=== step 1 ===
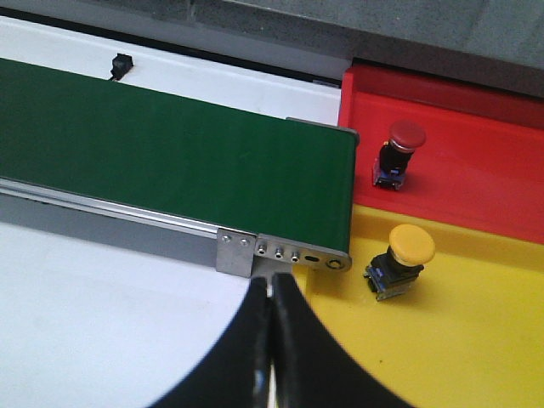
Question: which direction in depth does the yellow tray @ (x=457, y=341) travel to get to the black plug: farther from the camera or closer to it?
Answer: farther

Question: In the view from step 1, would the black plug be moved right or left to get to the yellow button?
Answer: right

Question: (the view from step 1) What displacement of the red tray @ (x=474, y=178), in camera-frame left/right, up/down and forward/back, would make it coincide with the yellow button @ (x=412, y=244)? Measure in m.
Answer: left: 0.130 / down: 0.060 / back: 0.165

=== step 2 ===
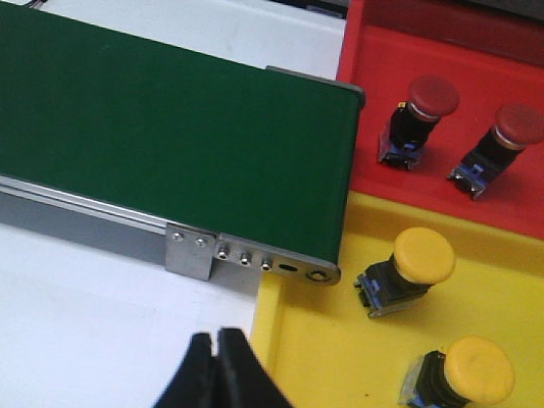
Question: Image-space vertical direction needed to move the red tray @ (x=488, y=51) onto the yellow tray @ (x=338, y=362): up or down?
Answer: down

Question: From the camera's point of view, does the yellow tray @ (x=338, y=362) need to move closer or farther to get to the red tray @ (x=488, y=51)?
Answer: farther

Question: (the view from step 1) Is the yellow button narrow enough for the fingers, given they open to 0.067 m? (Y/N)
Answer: Y

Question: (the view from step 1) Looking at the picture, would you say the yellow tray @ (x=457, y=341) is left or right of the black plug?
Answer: right

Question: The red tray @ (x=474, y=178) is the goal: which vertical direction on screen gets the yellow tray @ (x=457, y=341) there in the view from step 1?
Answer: up

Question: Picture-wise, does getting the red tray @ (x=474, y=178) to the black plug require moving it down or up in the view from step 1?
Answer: up

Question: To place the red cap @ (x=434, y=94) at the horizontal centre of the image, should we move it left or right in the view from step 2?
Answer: left

